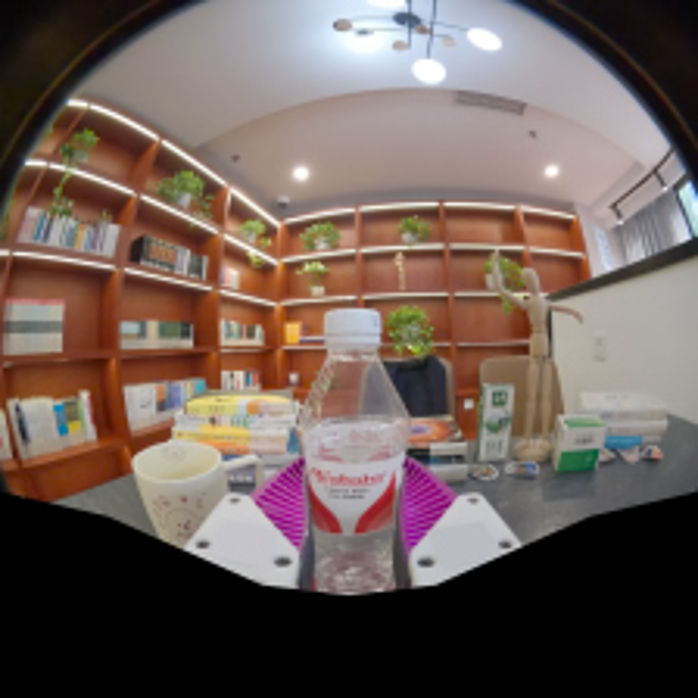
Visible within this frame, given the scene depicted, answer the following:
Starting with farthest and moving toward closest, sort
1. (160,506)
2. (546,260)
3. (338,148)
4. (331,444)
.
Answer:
(546,260) > (338,148) > (160,506) > (331,444)

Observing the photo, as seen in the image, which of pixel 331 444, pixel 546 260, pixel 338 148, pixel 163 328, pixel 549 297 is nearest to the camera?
pixel 331 444

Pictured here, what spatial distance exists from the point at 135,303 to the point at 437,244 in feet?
7.67

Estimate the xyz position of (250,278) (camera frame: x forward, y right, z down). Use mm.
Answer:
(2408, -938, -655)

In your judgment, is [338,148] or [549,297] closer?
[549,297]

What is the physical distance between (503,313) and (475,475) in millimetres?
2218

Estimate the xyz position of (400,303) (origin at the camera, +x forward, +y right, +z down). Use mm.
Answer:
(2377, 448, -394)

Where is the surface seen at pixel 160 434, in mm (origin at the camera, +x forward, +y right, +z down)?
(1297, -1156, 528)

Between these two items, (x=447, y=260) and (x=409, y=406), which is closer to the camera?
(x=409, y=406)

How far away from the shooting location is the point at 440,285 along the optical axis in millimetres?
2281

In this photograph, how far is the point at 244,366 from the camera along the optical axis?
231.1cm

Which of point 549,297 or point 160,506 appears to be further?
point 549,297

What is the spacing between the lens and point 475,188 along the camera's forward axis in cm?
201.7

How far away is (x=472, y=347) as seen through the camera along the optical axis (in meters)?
2.23

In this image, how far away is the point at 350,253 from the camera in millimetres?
2379

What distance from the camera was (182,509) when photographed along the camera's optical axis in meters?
0.14

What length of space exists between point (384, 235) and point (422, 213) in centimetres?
43.3

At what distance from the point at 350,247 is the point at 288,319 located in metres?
0.93

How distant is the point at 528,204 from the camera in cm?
197.6

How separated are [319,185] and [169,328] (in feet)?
5.79

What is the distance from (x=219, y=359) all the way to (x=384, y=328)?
140.3cm

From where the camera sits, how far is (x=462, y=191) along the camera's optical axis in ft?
6.91

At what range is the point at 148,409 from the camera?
3.828 ft
